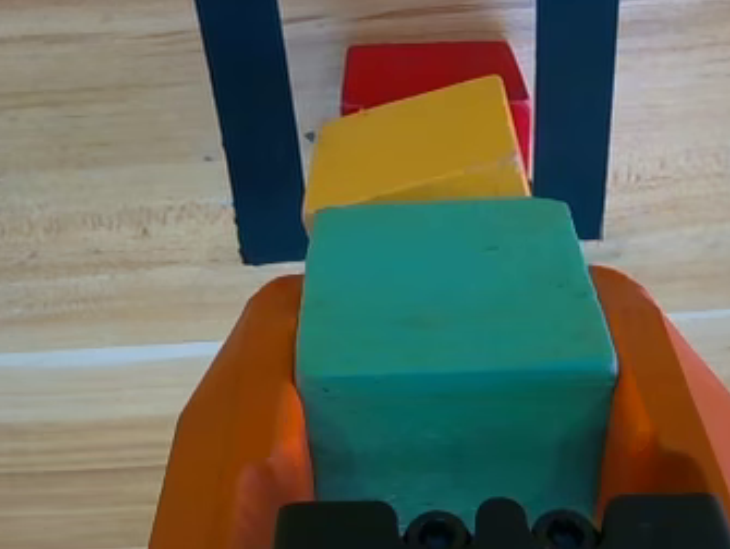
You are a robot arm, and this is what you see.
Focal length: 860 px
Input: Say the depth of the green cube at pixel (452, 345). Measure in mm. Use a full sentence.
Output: Relative to the camera, the green cube at pixel (452, 345) sits at a depth of 110 mm.
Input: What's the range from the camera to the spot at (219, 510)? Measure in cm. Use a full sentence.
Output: Relative to the camera, the spot at (219, 510) sits at a depth of 9 cm.
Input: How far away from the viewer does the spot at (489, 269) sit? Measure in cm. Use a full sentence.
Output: Measured from the camera, the spot at (489, 269) is 12 cm away.
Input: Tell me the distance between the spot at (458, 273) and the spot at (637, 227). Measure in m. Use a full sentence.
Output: A string stretched from the spot at (458, 273) to the spot at (637, 227) would measure 0.13 m.
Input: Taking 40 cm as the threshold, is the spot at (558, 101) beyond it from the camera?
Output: no
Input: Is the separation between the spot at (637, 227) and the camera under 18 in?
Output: yes
